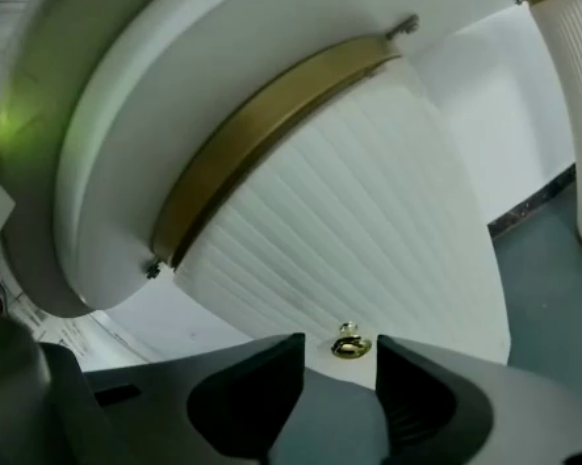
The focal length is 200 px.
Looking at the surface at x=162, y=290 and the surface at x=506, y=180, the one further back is the surface at x=162, y=290.
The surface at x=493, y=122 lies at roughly 0.338 m from the camera.
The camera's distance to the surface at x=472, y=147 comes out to 0.392 m.
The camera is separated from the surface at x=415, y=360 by 0.056 m.
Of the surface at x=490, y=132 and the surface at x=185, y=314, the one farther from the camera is the surface at x=185, y=314.
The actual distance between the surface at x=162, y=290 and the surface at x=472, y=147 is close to 1.655 m.
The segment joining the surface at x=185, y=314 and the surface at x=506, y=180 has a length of 1.801 m.
